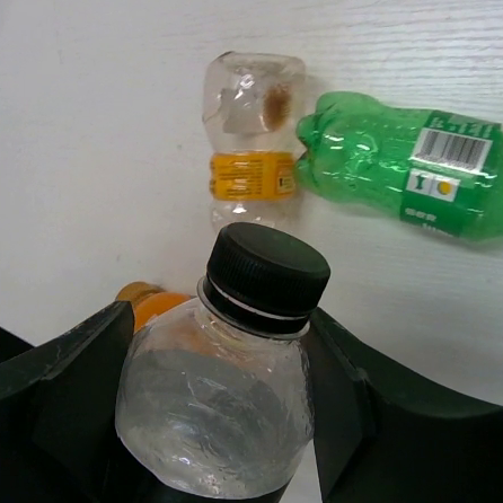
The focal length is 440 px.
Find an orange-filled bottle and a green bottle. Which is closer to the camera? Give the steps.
Orange-filled bottle: at (149, 299), depth: about 34.3 cm
Green bottle: at (450, 174), depth: about 20.4 cm
Comparison: 20.4 < 34.3
Answer: green bottle
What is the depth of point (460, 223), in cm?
21.3
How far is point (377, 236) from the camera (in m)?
0.29
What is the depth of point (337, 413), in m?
0.09
